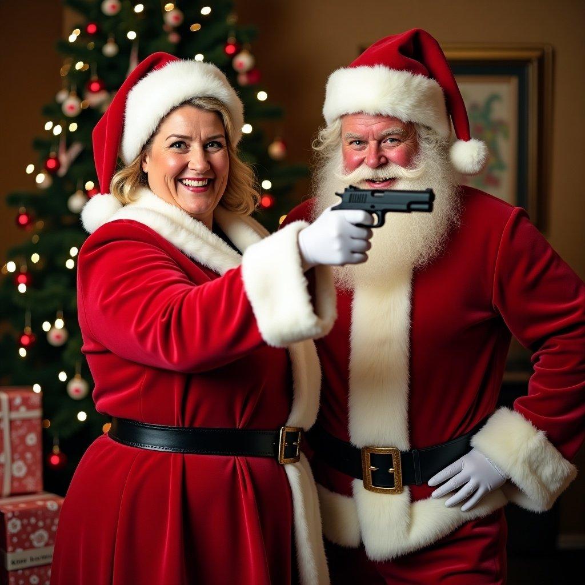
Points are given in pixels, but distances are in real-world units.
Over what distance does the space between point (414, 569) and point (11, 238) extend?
12.3 feet

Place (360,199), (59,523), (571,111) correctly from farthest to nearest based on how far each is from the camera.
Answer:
(571,111)
(59,523)
(360,199)

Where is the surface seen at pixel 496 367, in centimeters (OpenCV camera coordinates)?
(59, 22, 214)

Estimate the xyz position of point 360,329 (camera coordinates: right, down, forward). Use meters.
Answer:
(0.19, 0.11, 2.09)

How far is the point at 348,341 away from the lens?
2.12 m

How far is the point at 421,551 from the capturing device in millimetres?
2055

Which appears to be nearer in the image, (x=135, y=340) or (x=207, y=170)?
(x=135, y=340)

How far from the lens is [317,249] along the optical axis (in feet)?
4.86

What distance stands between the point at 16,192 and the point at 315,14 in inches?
87.5

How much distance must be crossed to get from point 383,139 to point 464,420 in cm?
84

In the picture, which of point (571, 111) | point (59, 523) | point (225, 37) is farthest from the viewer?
point (571, 111)

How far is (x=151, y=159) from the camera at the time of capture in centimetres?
199

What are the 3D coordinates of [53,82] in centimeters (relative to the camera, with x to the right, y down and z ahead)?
(-159, -140, 493)

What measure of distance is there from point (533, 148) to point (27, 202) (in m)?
3.08

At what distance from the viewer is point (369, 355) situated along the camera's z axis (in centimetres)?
208

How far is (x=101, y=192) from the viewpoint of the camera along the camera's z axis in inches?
81.4

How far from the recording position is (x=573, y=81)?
4.71m

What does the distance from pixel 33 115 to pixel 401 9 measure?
2505 millimetres

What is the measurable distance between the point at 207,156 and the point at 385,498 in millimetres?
1057

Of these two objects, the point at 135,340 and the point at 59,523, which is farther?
the point at 59,523

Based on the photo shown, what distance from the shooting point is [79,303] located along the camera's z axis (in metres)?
1.84

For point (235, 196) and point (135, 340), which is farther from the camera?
point (235, 196)

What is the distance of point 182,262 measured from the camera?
5.93 feet
